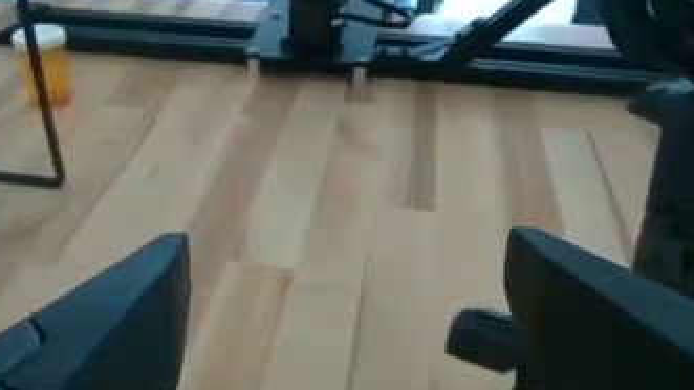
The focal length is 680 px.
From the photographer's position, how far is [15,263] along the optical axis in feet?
1.407

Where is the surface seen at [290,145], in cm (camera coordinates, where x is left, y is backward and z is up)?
(4.9, -56.5, 4.2)

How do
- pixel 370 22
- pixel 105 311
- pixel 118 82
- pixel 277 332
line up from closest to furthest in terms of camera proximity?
pixel 105 311 < pixel 277 332 < pixel 118 82 < pixel 370 22

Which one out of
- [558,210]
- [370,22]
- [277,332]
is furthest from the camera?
[370,22]

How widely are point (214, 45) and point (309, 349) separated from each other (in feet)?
1.305

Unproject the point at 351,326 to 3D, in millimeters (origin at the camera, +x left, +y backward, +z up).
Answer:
(-1, -406, -76)

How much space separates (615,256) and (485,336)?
20.3 cm

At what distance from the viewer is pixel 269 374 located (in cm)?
37.3

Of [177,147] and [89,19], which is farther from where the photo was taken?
[89,19]

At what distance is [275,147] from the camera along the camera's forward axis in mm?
561

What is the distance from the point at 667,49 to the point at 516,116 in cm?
35.5

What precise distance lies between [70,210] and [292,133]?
7.71 inches

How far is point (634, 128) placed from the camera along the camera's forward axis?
0.619m

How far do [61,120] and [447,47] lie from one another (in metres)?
0.377

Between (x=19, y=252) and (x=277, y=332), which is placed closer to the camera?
(x=277, y=332)

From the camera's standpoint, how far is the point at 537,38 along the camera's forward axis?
73.0 cm

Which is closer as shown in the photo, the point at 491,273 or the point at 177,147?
the point at 491,273

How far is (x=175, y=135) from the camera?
22.49 inches

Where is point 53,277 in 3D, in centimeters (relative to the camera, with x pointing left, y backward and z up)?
(18.7, -42.1, -5.3)

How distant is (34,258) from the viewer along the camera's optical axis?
1.424 feet

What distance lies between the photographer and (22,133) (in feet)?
1.825

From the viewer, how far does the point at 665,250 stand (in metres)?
0.285

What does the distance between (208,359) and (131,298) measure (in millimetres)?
314
